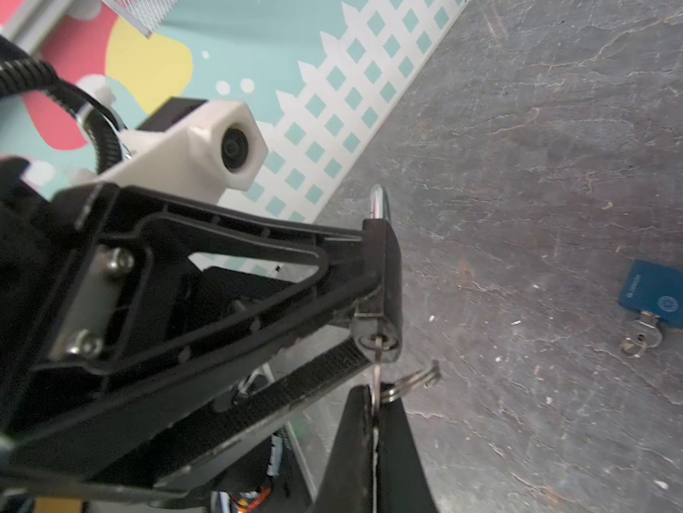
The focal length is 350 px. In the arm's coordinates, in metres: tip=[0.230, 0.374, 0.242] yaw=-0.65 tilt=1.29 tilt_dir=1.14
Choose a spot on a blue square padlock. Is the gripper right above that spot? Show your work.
Blue square padlock: pixel (661, 289)
Where the gripper would land: (585, 494)
Error right in the image ≈ 0.094 m
Error up in the image ≈ 0.100 m
Image right, in the arm's axes = (cos(yaw), sin(yaw)) = (cos(-0.65), sin(-0.65)) = (0.796, -0.605)
Image up, in the arm's axes = (-sin(yaw), cos(yaw)) = (0.605, 0.796)
Move = error right * image right + error up * image up = 0.094 * (0.796, -0.605) + 0.100 * (0.605, 0.796) = (0.135, 0.023) m
Goal = tip + move = (0.230, 0.374) + (0.135, 0.023) = (0.365, 0.397) m
Length of the move = sqrt(0.135^2 + 0.023^2) = 0.137 m
Lined up (within 0.02 m)? 0.137 >= 0.02, so no
